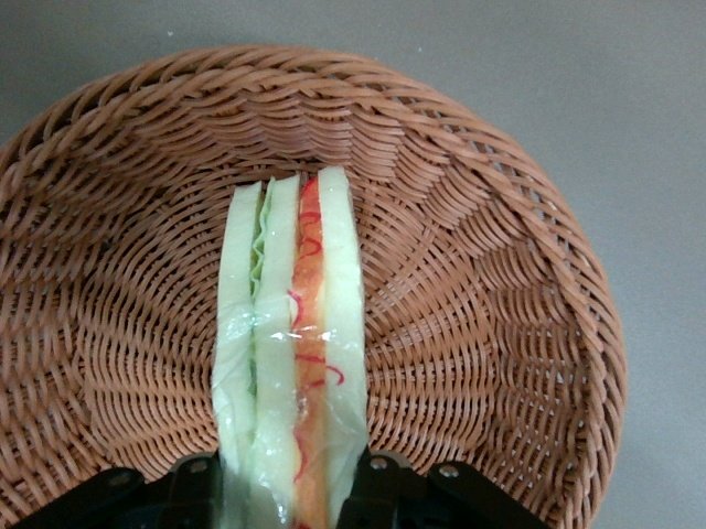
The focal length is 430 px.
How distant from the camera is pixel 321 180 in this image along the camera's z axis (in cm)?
17.1

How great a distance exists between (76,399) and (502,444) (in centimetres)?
22.0

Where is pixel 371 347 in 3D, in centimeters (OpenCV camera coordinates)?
(0.7, 3.9, 21.3)

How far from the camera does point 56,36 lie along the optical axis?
19.9 cm

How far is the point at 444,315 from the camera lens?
0.21 metres

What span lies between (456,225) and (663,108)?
4.70 inches

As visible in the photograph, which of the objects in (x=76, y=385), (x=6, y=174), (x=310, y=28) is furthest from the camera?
(x=76, y=385)

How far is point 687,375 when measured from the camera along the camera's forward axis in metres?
0.23

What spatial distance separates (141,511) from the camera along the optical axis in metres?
0.10

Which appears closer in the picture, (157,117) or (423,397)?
(157,117)

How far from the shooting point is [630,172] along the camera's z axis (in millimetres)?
212

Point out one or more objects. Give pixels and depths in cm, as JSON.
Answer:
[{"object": "sandwich", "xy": [292, 353], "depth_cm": 13.7}, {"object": "basket", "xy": [485, 331], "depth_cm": 21.2}]

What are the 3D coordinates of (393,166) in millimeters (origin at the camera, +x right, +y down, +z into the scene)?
(16, -44, 183)

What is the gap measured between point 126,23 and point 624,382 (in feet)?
0.88

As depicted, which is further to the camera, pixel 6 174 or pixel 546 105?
pixel 546 105

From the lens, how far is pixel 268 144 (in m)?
0.19

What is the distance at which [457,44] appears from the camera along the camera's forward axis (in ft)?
0.66

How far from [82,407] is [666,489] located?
12.93 inches
